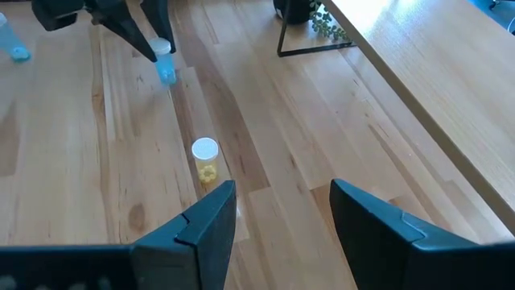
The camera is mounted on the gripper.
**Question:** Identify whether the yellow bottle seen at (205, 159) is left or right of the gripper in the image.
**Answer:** Left

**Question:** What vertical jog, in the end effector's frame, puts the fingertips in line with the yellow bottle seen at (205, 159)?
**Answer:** Down 4.9 centimetres

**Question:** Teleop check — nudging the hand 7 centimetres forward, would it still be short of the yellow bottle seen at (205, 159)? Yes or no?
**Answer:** Yes

